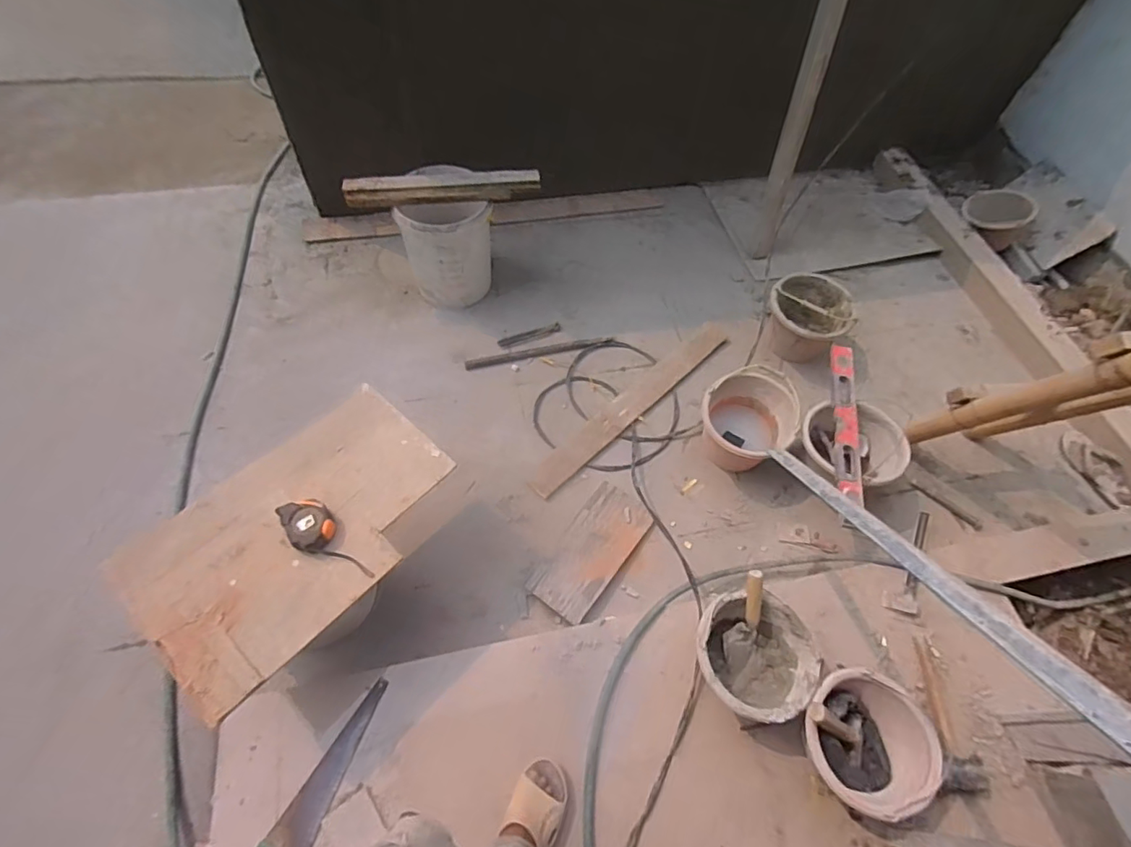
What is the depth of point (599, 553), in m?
1.448
